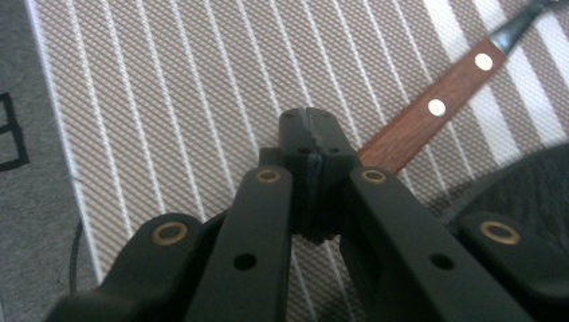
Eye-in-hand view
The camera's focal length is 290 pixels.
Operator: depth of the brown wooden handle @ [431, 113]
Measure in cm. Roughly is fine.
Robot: Looking through the camera, the brown wooden handle @ [431, 113] is about 10 centimetres away.
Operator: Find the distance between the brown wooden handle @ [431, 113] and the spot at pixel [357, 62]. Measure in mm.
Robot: The spot at pixel [357, 62] lies at a distance from the brown wooden handle @ [431, 113] of about 35 millimetres.
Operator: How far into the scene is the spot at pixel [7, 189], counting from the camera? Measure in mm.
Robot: The estimated depth of the spot at pixel [7, 189] from the camera is 659 millimetres.
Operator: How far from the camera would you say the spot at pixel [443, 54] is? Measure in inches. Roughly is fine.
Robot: The distance between the lens and the spot at pixel [443, 54] is 5 inches.
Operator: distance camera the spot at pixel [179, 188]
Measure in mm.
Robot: Looking through the camera, the spot at pixel [179, 188] is about 101 millimetres away.
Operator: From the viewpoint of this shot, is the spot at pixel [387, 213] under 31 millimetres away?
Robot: no
